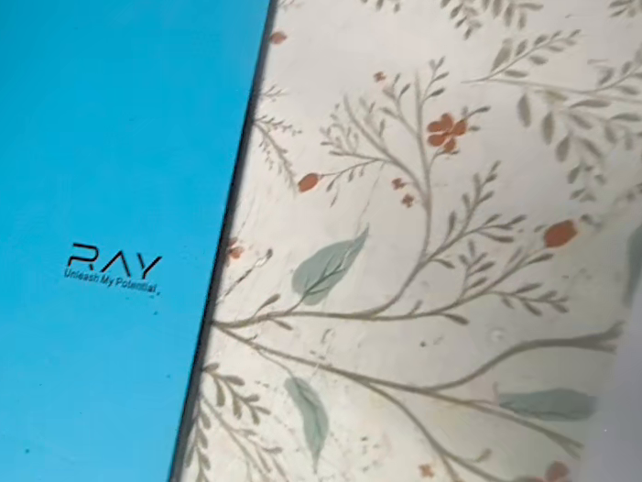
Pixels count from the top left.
Question: Check if pixel (x=146, y=162) is closer to camera than pixel (x=420, y=248).
Answer: no

Question: Between pixel (x=404, y=247) and pixel (x=19, y=38), what's the distance (m)?
Answer: 0.208 m

Question: What depth does the camera see pixel (x=17, y=129) at (m)?
Answer: 0.267 m

